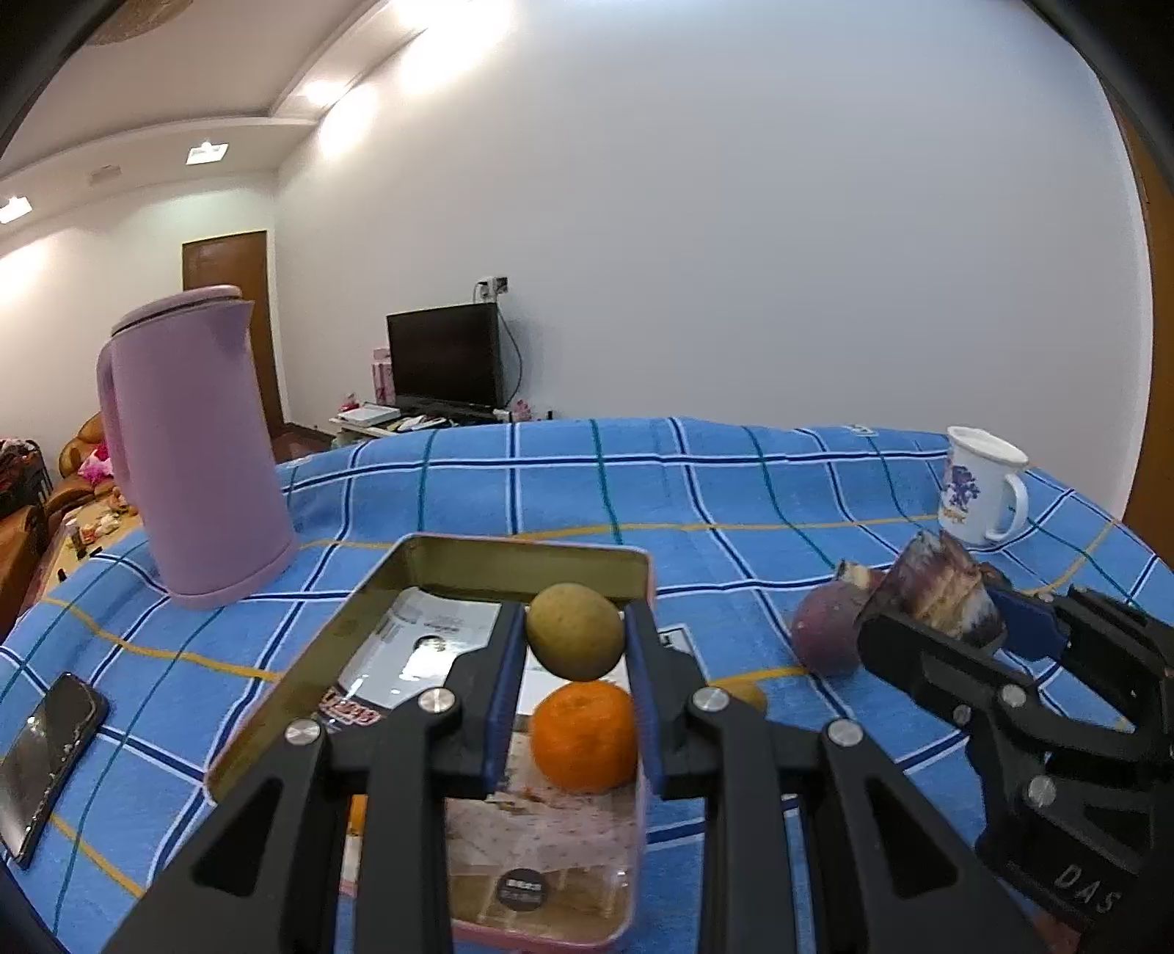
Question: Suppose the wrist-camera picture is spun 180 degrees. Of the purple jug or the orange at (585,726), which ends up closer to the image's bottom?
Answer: the purple jug

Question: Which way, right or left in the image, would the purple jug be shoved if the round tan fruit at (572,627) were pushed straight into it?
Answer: left

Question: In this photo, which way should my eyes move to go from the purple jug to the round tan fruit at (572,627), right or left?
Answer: right

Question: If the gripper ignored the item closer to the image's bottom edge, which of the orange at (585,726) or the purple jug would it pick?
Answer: the purple jug

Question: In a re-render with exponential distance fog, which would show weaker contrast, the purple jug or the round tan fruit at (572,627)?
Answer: the purple jug

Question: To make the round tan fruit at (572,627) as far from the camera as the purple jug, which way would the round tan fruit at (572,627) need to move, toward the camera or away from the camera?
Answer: away from the camera

